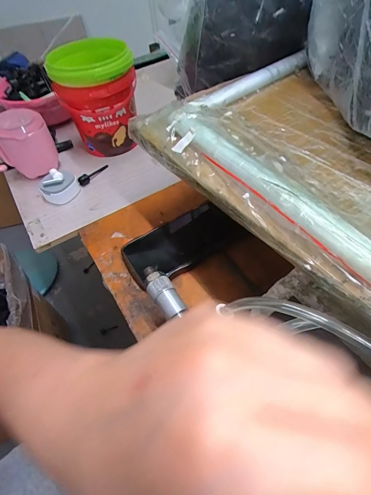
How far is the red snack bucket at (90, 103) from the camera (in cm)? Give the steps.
Endpoints: (97, 37), (97, 157)
Real size ≈ 21.7 cm
Apparent size = 157 - 37 = 120 px
Focal length ≈ 300 px
Distance = focal length · real size / apparent size = 300 · 21.7 / 120 = 54.2 cm
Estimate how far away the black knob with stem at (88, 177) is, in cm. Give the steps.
Endpoints: (79, 183), (108, 165)
Real size ≈ 6.0 cm
Apparent size = √((108 - 79)² + (183 - 165)²) = 34 px
Distance = focal length · real size / apparent size = 300 · 6.0 / 34 = 52.9 cm
